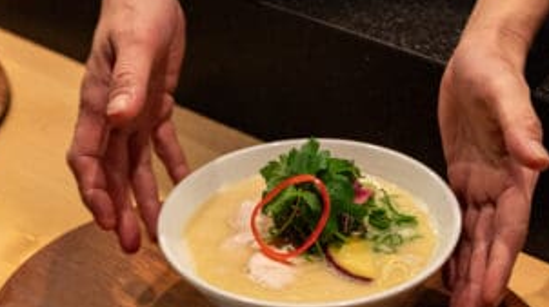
Before the grasp: does the red chili pepper slice fit within a 2 cm grip aperture? True or false? -> false
i need the depth for the red chili pepper slice
In cm, please. -> 97.0 cm
